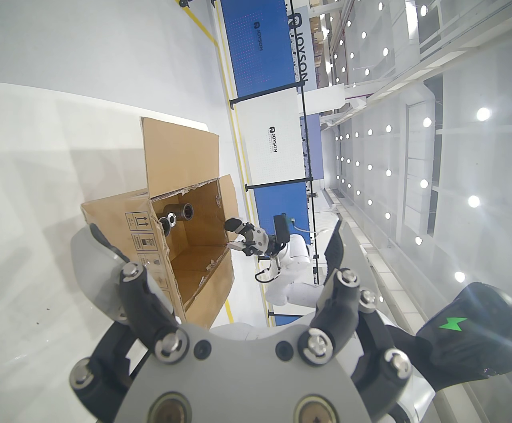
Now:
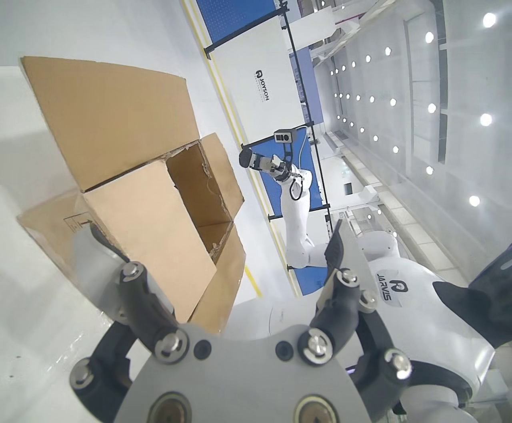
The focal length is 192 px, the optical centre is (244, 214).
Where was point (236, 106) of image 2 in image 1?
[248, 151]
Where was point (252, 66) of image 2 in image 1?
[267, 122]
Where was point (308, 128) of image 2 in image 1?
[307, 182]
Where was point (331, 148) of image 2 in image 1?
[327, 203]
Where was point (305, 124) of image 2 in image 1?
[305, 178]
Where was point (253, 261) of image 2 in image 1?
[236, 298]
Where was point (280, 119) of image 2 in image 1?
[283, 169]
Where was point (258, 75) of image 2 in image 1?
[271, 130]
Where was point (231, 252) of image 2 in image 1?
[223, 271]
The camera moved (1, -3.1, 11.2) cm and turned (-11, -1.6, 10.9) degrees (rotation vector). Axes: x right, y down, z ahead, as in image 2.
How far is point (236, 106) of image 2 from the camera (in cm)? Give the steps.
Same point in image 1: (248, 151)
Lens distortion: small
With the camera's turn undone = (248, 151) rotated by (11, 1.6, -10.9) degrees = (237, 107)
Shift in x = 237 − 236 = 1 px, too small to triangulate
Depth by eye ≈ 287.9 cm
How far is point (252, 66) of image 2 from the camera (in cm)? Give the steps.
Same point in image 1: (267, 122)
Lens distortion: too large to triangulate
Depth by eye ≈ 255.1 cm
